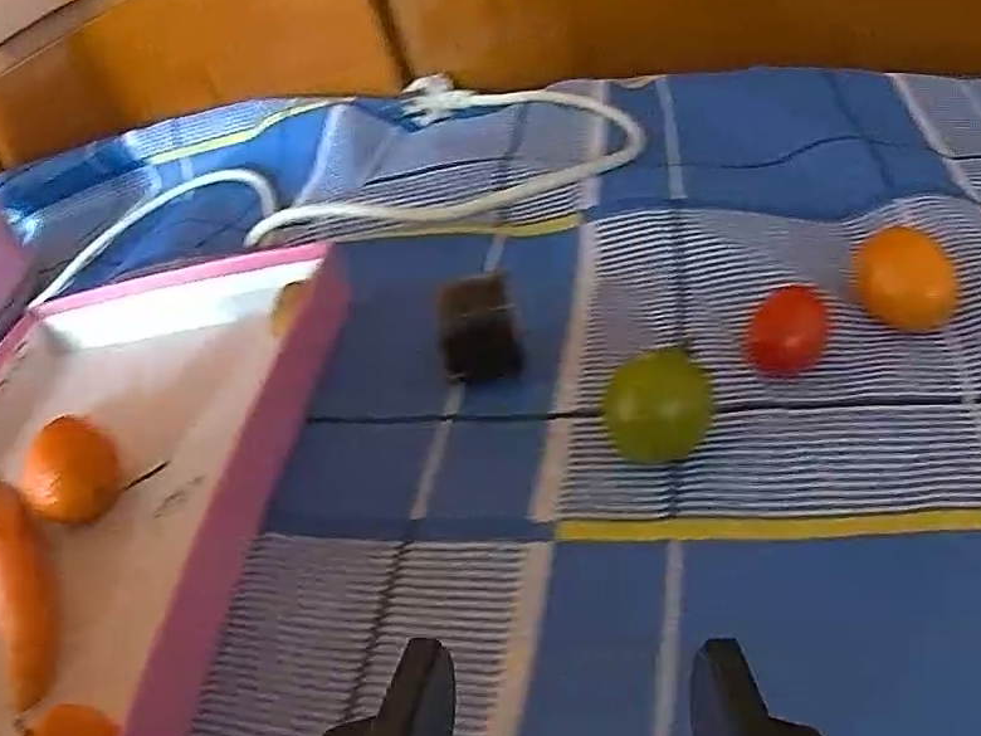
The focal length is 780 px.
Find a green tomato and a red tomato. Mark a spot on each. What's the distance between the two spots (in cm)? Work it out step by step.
Green tomato: at (653, 405), depth ≈ 21.2 cm
Red tomato: at (786, 331), depth ≈ 23.1 cm
Difference across the image ≈ 5.0 cm
Depth difference = 23.1 - 21.2 = 1.9 cm
Straight-line distance = √(difference across the image² + depth difference²) = √(5.0² + 1.9²) = 5.3 cm
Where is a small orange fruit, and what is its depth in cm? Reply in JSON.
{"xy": [73, 462], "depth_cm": 23.2}
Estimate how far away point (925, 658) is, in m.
0.167
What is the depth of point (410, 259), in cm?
32.2
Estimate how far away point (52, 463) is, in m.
0.229
